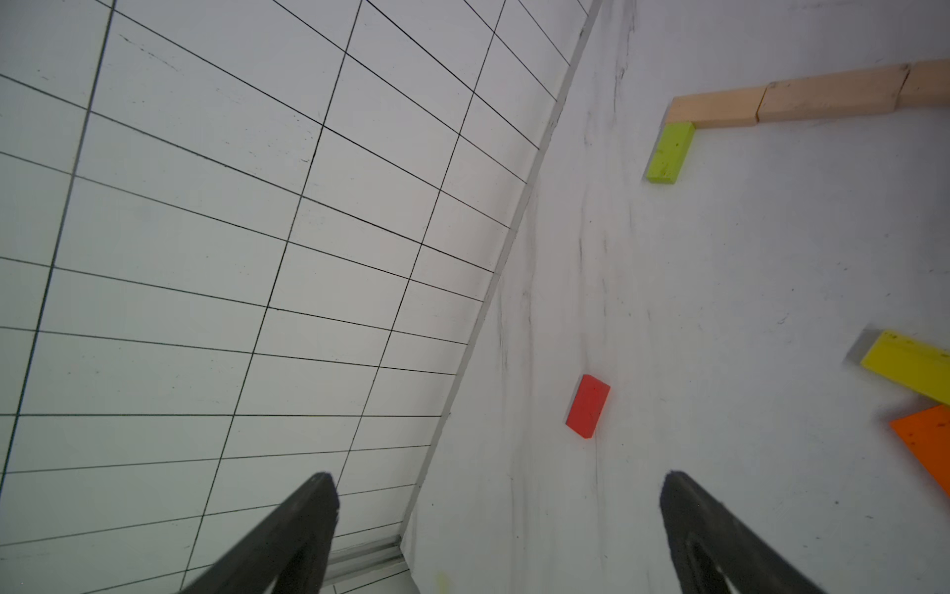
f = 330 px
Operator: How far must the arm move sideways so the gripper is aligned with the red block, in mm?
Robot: Estimate: 106 mm to the right.
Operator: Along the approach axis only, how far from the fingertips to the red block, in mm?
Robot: Looks like 214 mm.
